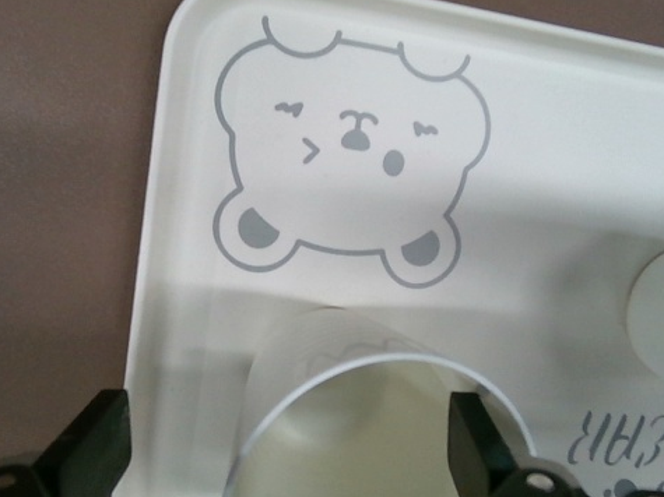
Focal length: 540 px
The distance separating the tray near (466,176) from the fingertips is 11.1cm.
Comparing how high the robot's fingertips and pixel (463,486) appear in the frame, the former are higher.
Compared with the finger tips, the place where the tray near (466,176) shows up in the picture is higher.
